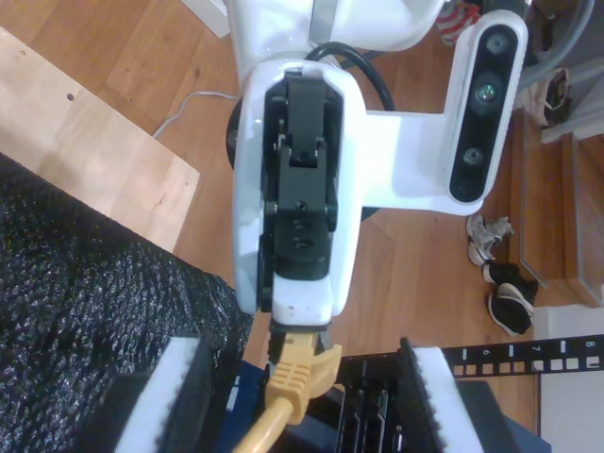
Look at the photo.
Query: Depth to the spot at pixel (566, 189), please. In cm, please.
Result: 325.3
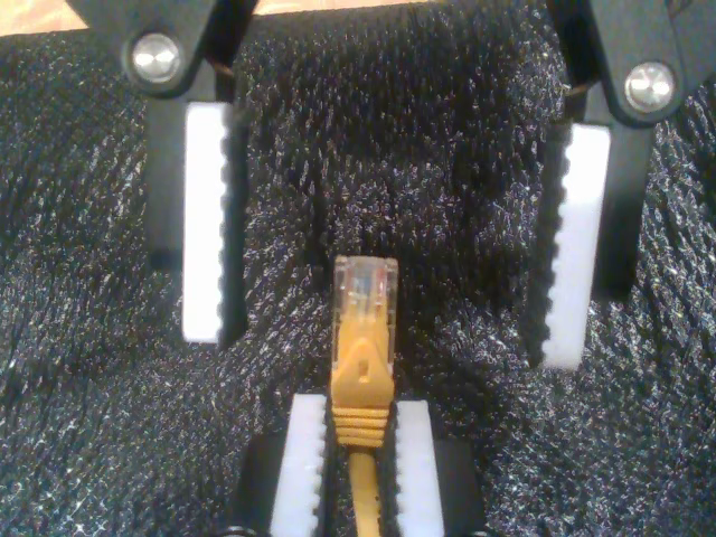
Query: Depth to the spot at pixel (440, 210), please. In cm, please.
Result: 39.4
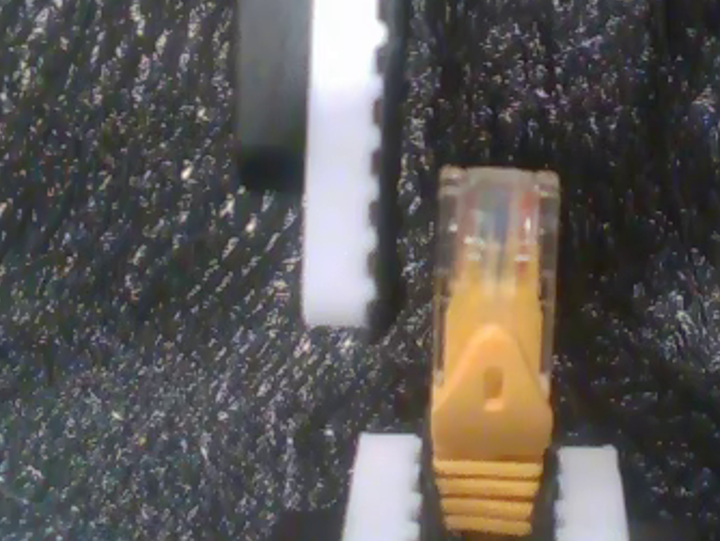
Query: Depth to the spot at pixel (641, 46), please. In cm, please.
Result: 38.4
